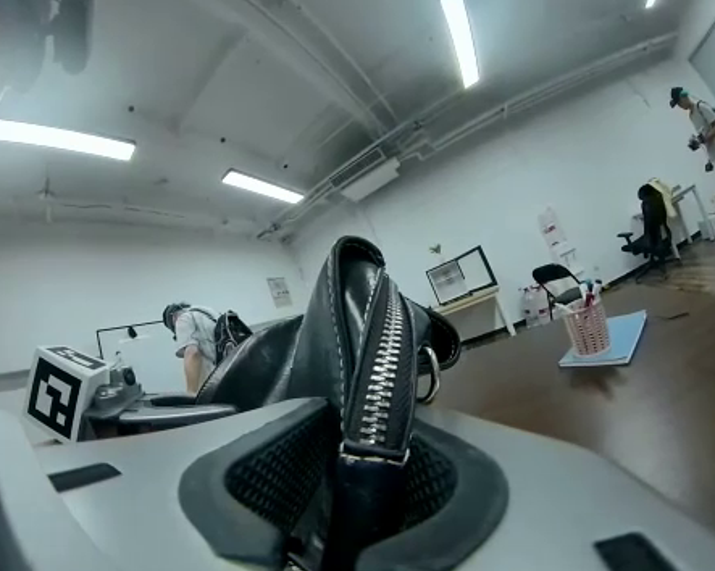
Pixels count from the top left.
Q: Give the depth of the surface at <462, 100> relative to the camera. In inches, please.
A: ~110.3 in.
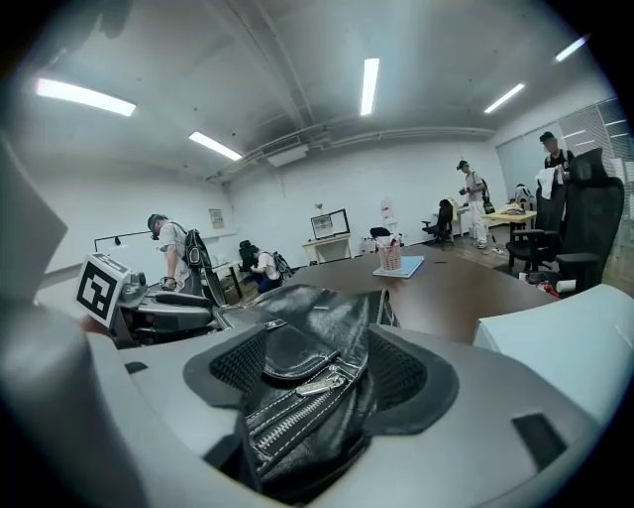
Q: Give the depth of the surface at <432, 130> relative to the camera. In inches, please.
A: ~94.9 in.
